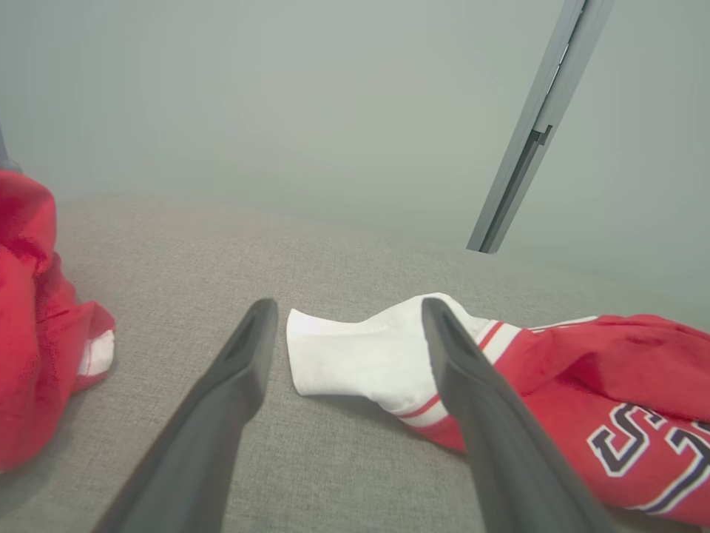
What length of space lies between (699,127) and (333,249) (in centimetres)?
70.8

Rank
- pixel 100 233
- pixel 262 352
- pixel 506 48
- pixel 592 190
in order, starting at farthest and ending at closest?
pixel 592 190, pixel 506 48, pixel 100 233, pixel 262 352

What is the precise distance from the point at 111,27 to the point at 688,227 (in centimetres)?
111.7

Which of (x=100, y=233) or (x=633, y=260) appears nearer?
(x=100, y=233)

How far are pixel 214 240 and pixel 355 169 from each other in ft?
1.31

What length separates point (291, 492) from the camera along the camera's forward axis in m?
0.16

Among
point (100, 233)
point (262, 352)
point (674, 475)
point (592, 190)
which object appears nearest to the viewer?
point (262, 352)

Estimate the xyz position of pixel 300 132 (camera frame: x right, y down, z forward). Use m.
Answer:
(-0.097, -0.240, 0.661)

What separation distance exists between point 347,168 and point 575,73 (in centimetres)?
41.1

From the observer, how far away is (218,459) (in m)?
0.07

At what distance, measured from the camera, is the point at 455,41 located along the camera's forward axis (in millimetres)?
581

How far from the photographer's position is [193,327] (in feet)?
0.79

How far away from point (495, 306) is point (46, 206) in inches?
13.10

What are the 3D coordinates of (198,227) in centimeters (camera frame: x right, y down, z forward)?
(-15.8, -3.9, 36.7)

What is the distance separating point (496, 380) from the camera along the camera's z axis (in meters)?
0.07

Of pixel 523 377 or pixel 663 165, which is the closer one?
pixel 523 377

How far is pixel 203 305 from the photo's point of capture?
26.0 cm

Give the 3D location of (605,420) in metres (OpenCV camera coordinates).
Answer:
(0.137, 0.084, 0.190)

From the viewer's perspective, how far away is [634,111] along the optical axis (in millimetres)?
615

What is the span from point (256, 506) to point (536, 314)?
0.918ft

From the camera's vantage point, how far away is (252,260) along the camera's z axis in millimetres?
325

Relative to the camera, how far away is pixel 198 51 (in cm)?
60.2
